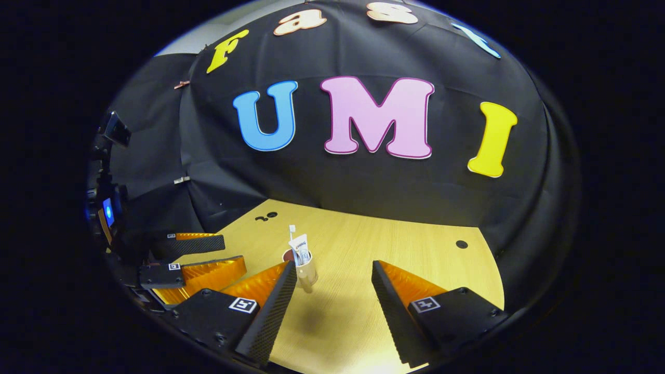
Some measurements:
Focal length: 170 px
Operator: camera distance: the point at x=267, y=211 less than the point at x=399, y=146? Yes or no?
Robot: no
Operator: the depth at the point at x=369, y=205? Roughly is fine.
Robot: 67cm
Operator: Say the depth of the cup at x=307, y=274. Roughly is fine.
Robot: 36cm
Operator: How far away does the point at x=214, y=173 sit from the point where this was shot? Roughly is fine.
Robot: 78cm
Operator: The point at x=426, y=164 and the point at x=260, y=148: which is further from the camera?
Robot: the point at x=260, y=148
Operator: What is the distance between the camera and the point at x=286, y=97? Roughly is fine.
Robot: 51cm
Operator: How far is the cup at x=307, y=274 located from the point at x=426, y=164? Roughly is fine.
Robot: 52cm
